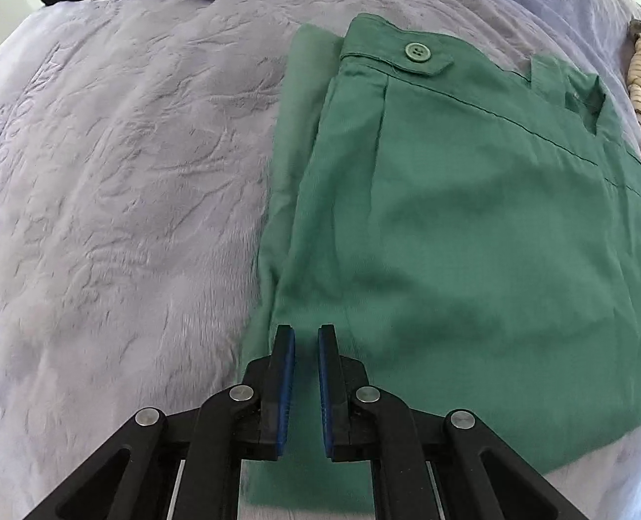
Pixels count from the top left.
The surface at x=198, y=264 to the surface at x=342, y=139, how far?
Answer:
90 mm
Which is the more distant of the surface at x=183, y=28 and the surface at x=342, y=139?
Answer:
the surface at x=183, y=28
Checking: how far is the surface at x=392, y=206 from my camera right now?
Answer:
133 mm
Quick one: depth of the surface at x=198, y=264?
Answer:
137 mm
